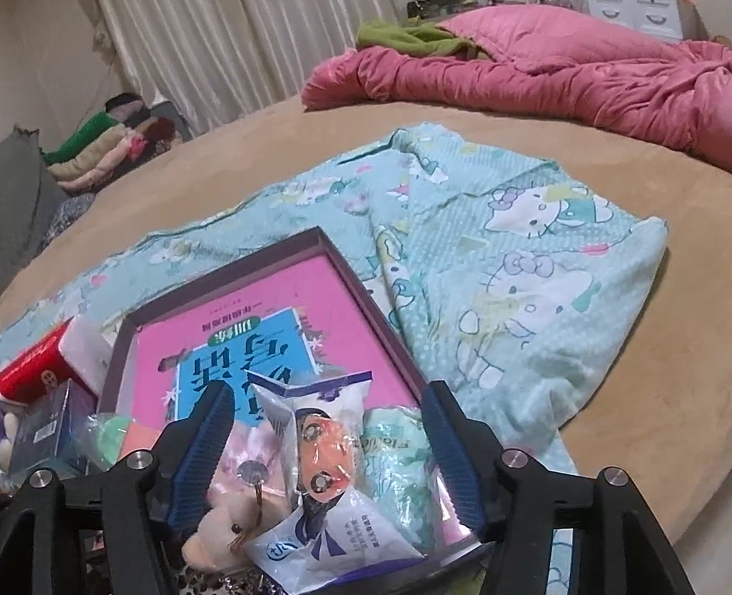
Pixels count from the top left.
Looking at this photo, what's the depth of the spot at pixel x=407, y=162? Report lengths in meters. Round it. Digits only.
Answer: 0.49
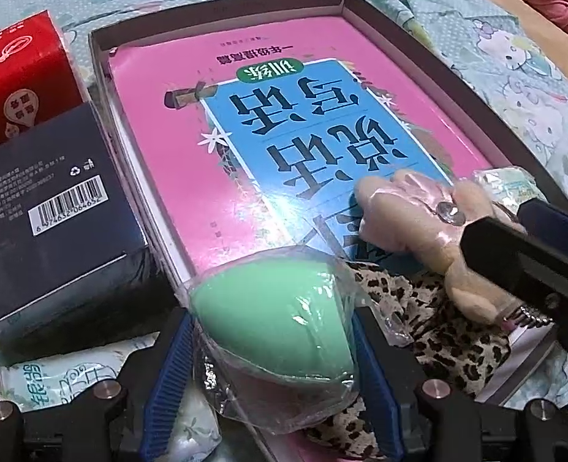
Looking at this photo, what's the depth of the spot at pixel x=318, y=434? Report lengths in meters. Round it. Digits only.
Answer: 0.13
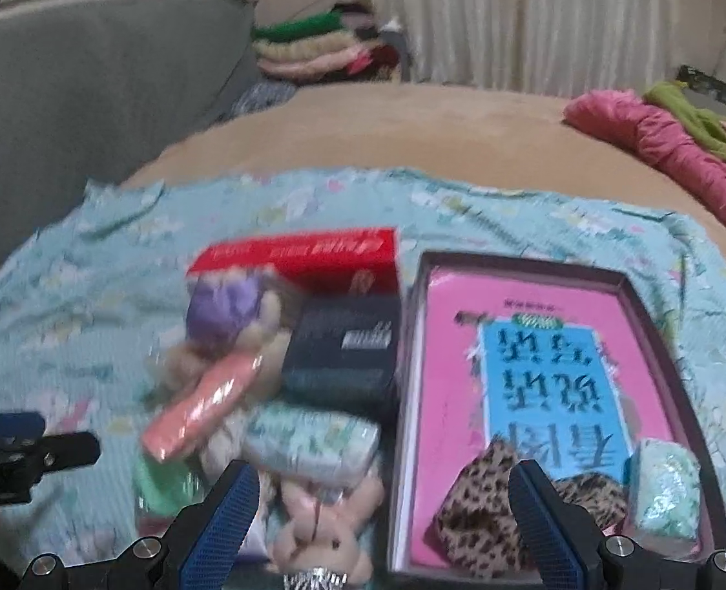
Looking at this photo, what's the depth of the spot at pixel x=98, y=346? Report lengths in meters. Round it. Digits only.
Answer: 0.37
